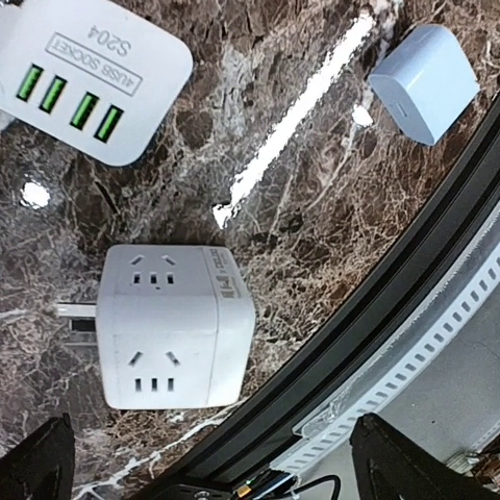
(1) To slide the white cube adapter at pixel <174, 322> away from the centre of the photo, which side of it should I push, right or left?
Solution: right
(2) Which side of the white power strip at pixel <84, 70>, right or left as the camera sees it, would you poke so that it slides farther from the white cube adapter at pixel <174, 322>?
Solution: right
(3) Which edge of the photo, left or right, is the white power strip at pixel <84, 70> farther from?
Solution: right
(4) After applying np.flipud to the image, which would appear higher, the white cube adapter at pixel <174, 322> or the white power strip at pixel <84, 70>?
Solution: the white cube adapter
